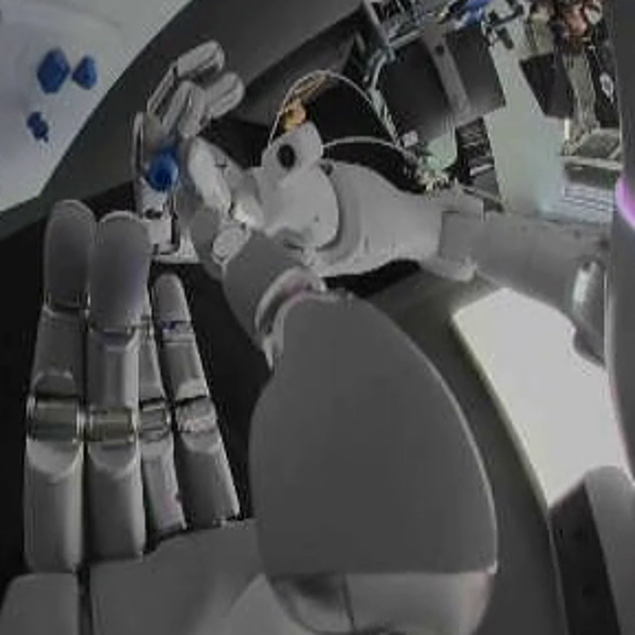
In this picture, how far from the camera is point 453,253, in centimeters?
46.3 centimeters
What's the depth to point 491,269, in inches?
17.4 inches
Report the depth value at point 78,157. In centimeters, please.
28.6 centimeters
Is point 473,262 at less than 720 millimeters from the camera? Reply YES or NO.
YES
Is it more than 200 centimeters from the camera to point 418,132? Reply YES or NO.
NO
